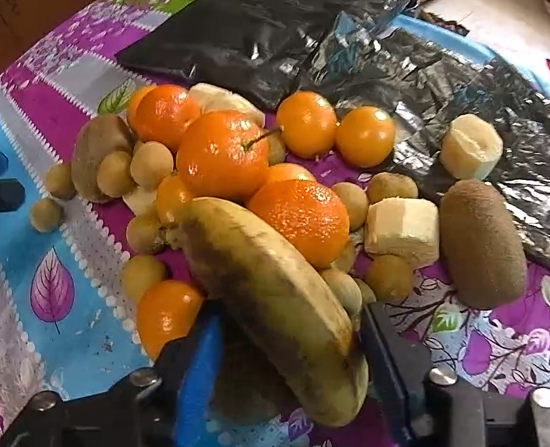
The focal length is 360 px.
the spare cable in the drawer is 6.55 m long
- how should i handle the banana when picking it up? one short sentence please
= grip it gently around the middle so it doesn't bruise.
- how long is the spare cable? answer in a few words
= 6.55 m
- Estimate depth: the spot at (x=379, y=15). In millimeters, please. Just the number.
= 266
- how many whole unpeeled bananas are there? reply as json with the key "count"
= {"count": 1}
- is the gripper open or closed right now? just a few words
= open, fingers spread apart
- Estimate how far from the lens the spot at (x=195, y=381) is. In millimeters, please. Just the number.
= 82
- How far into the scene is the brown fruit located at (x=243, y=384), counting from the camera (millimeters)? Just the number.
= 123
